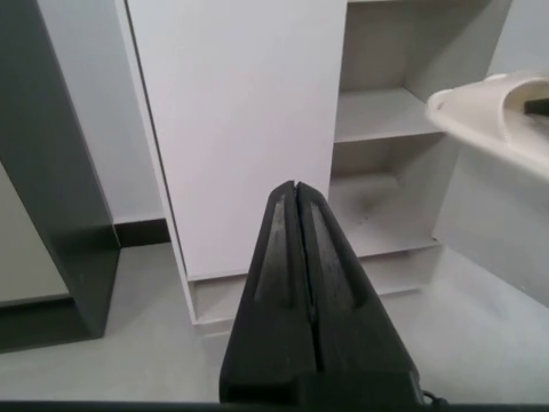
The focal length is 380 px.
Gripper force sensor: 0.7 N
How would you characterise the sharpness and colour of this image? The image is somewhat soft, with muted, mostly grey and white tones.
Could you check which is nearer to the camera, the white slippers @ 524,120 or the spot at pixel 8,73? white slippers @ 524,120
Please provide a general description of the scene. A black gripper points towards a white cabinet that has a flat panel at the front and open, empty shelves on its right side. A pale object resembling a slipper enters the view from the right, and a dark piece of furniture stands on the left. The floor is a plain, light grey surface.
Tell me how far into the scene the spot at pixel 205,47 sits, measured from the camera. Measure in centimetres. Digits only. 46.1
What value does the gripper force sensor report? The gripper force sensor reports 0.7 N.
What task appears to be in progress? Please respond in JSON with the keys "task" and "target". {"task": "apparently placing footwear on a shelf", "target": "white cabinet with open shelves"}
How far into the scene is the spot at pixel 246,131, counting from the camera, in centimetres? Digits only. 53.8
